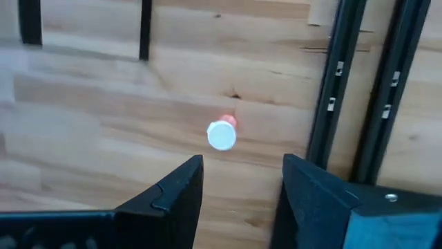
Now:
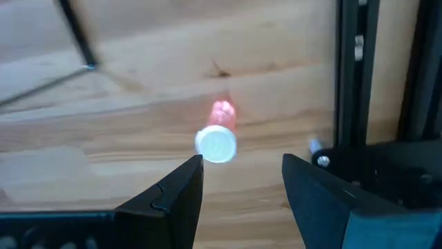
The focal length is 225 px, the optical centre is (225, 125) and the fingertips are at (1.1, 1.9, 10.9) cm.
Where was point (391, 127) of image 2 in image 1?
[345, 173]
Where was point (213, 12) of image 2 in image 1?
[243, 52]
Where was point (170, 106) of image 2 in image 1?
[189, 107]
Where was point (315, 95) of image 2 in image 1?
[295, 131]
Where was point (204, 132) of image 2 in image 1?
[216, 123]
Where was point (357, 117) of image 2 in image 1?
[321, 154]
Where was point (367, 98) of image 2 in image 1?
[330, 143]
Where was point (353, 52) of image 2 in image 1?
[327, 107]
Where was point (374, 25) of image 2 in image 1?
[343, 91]
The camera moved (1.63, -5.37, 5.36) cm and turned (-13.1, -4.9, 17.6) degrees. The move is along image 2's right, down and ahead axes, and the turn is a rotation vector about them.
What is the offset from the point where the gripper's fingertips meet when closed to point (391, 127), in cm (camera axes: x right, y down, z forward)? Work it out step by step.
In image 1: (345, 173)
Lens distortion: small
Without the rotation = (345, 173) rotated by (13.1, 4.9, -17.6) degrees = (372, 80)
Shift in y = 80 − 127 = -47 px
Pixels from centre = 80 − 125 = -45 px
Depth = (focal length × move down − pixels from centre × move ahead) ÷ shift = (225 × (-5.37) − (-45) × 5.36) ÷ (-47) = (-1208.25 − (-241.2)) ÷ (-47) = -967.05 ÷ (-47) = 20.6 cm
Right of the camera ≈ 15.5 cm
Down from the camera ≈ 0.2 cm
From the fingertips = (right, down, depth) − fingertips = (15.5, 0.2, 20.6) − (1.1, 1.9, 10.9) = (14.4, -1.7, 9.7) cm
Would closing now pinch that exact spot? no
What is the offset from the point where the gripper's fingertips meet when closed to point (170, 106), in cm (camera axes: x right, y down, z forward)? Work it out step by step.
In image 1: (189, 107)
Lens distortion: small
Without the rotation = (189, 107) rotated by (13.1, 4.9, -17.6) degrees = (195, 64)
Shift in y = 64 − 106 = -42 px
Pixels from centre = 64 − 125 = -61 px
Depth = (focal length × move down − pixels from centre × move ahead) ÷ shift = (225 × (-5.37) − (-61) × 5.36) ÷ (-42) = (-1208.25 − (-326.96)) ÷ (-42) = -881.29 ÷ (-42) = 21.0 cm
Right of the camera = (x − centre x) × depth ÷ focal length = (170 − 225) × 21.0 ÷ 225 = -5.1 cm
Down from the camera = (y − centre y) × depth ÷ focal length = (106 − 125) × 21.0 ÷ 225 = -1.8 cm
From the fingertips = (right, down, depth) − fingertips = (-5.1, -1.8, 21.0) − (1.1, 1.9, 10.9) = (-6.2, -3.7, 10.1) cm
Would closing now pinch that exact spot? no
